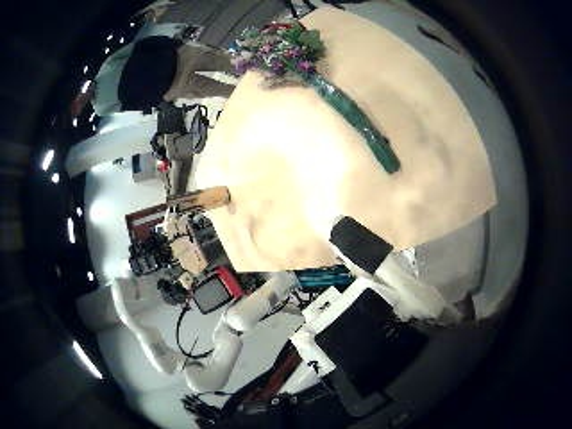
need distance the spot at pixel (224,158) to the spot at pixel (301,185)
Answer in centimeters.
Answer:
42.5
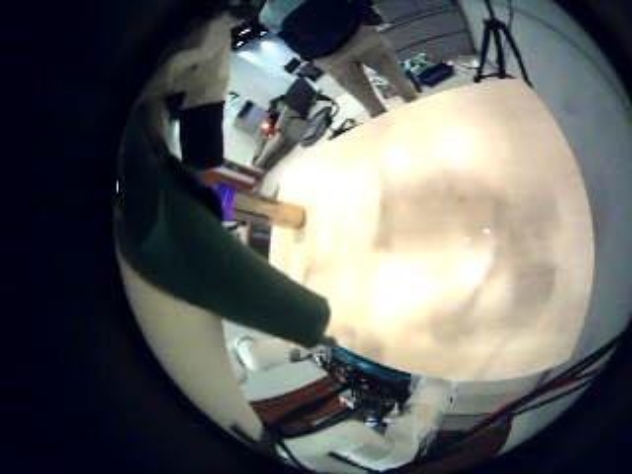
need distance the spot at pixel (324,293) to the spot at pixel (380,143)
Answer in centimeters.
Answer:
46.8
